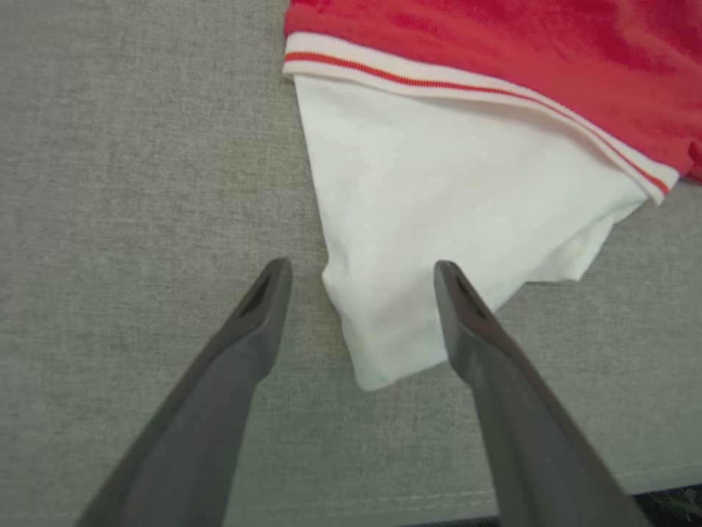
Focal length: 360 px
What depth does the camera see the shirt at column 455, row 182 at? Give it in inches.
5.2 in or so.

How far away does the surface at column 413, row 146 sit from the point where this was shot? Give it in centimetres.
Its depth is about 13.2 cm.

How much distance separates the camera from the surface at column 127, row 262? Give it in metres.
Maybe 0.118 m.

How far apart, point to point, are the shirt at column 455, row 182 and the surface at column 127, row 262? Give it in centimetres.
approx 11.7 cm

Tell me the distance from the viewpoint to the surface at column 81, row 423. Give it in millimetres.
It's roughly 114 mm from the lens.

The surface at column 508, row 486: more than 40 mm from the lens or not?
yes

